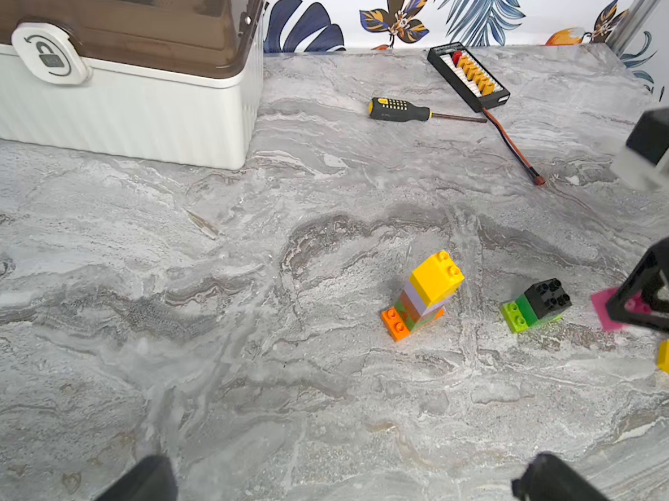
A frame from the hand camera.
Measure the width of the yellow top brick near (437, 277) from the image. Answer: 41 mm.
checking depth order, the green brick near (520, 301) or the yellow top brick near (437, 277) nearer the camera? Answer: The yellow top brick.
Looking at this photo, what's the depth of the yellow-and-black screwdriver near (385, 108)? Answer: 547 mm.
